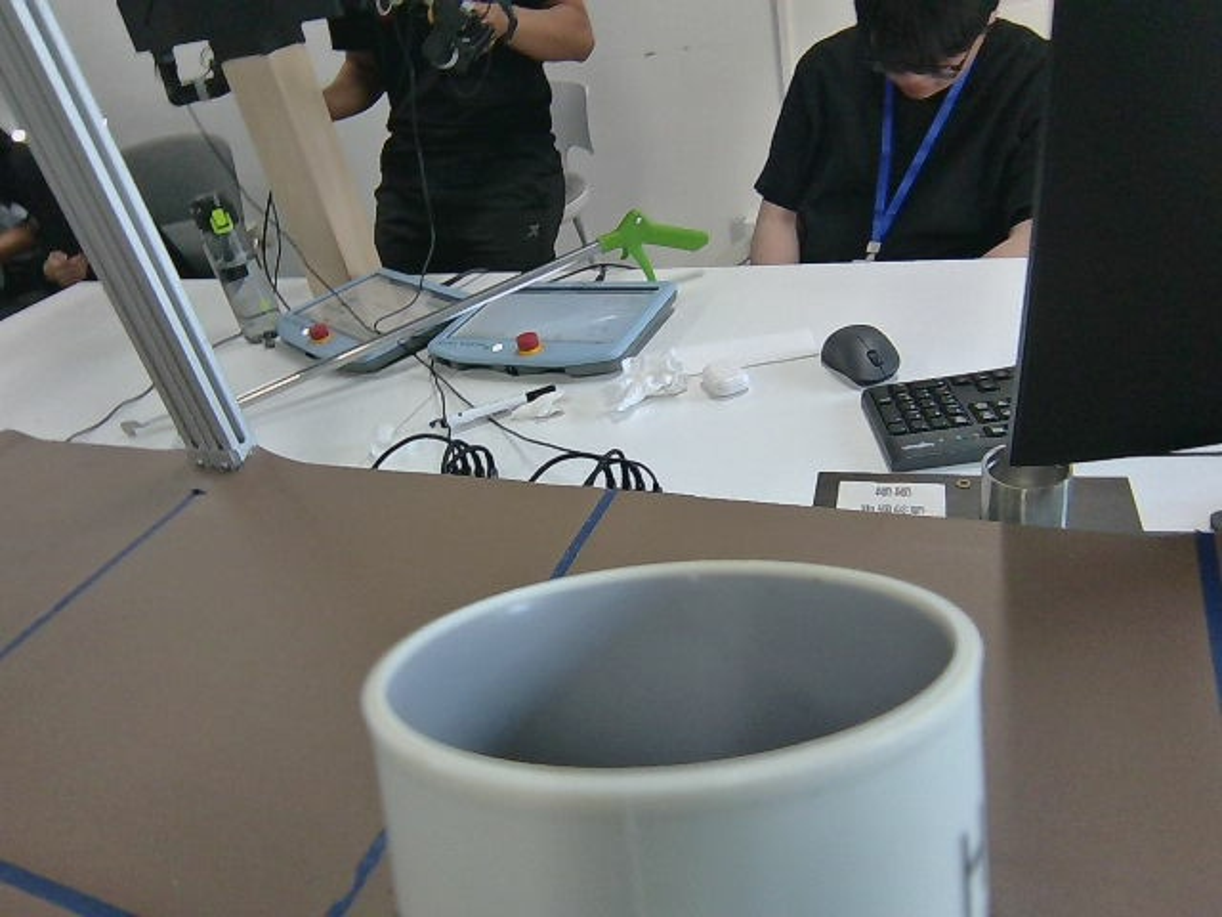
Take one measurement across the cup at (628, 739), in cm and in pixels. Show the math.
True size ≈ 7.9 cm
Endpoints: (373, 739), (980, 739)
Size in pixels = 980 - 373 = 607 px
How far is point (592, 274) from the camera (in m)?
1.32
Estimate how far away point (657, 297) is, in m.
1.19
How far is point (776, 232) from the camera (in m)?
1.54
